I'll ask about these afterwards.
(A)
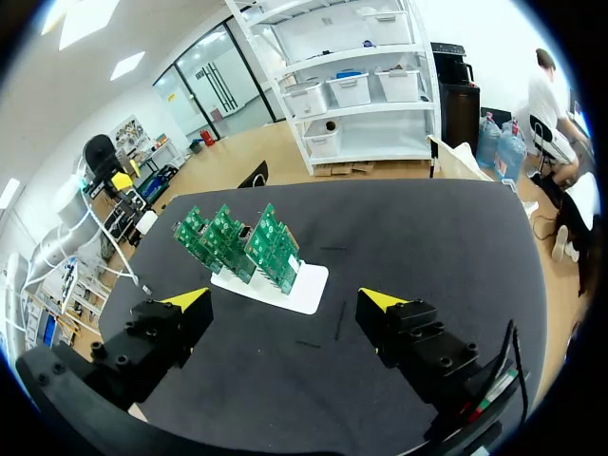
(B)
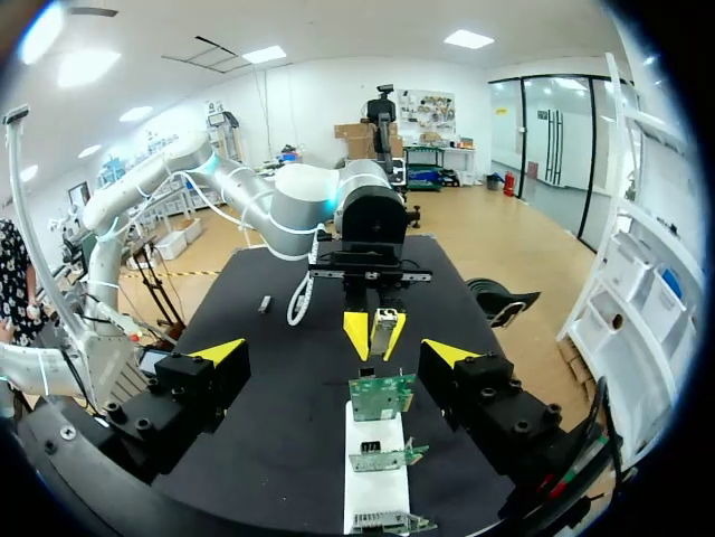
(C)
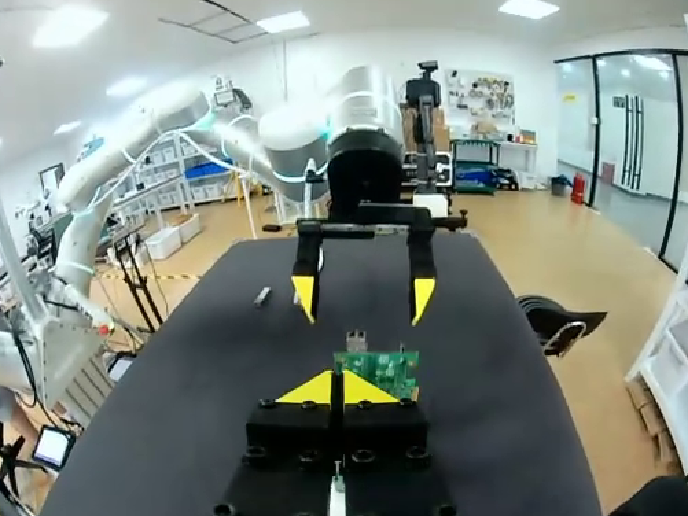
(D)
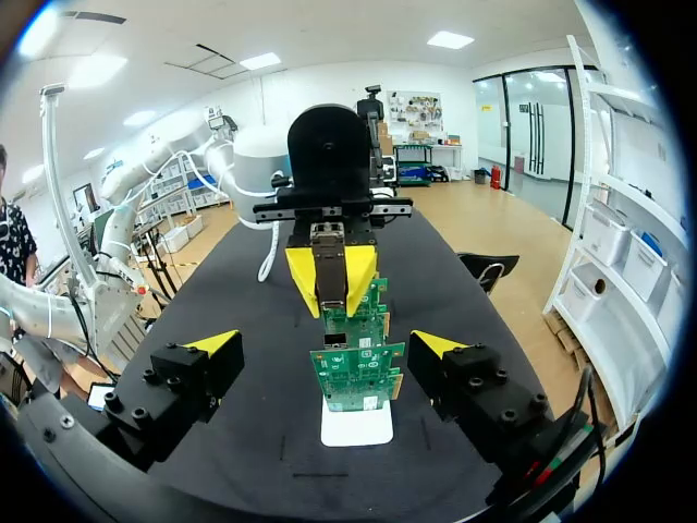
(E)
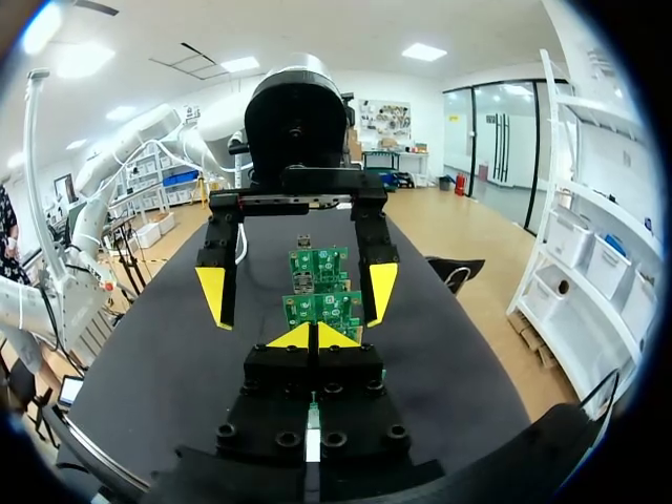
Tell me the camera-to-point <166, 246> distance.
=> 2385 mm
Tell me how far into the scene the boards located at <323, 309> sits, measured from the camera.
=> 186 mm
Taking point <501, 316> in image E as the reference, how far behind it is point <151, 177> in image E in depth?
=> 2686 mm
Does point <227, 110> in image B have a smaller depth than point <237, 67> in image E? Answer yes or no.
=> no
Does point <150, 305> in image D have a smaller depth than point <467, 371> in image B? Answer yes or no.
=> no
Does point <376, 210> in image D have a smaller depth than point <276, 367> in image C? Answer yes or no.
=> yes
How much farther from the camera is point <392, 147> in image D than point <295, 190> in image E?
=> 3166 mm
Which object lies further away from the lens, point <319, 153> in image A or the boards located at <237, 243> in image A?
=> point <319, 153> in image A
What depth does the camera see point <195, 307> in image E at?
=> 369 mm
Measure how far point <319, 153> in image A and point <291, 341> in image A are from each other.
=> 1572 mm
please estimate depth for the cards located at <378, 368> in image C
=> 211 mm
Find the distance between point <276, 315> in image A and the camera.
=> 282 mm
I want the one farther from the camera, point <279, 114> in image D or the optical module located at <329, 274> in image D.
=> point <279, 114> in image D
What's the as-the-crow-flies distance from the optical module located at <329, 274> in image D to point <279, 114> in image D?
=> 4521 mm
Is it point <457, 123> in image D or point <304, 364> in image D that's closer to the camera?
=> point <304, 364> in image D
